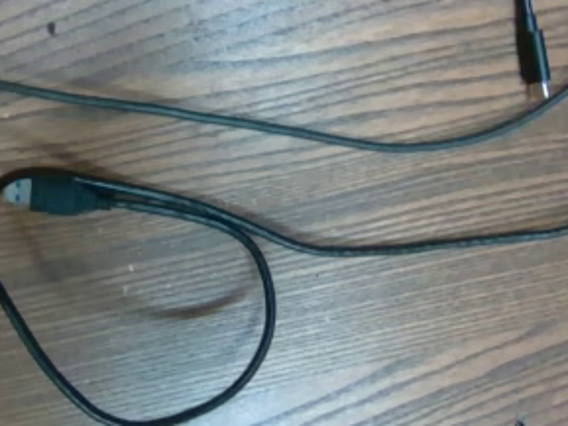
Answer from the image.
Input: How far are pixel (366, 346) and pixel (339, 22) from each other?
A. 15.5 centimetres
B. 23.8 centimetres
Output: A.
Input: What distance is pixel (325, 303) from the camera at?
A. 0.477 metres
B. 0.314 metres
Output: B.
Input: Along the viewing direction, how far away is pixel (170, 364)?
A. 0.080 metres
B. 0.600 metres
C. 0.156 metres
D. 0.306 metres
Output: D.
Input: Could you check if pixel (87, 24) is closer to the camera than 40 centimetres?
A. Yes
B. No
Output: A.
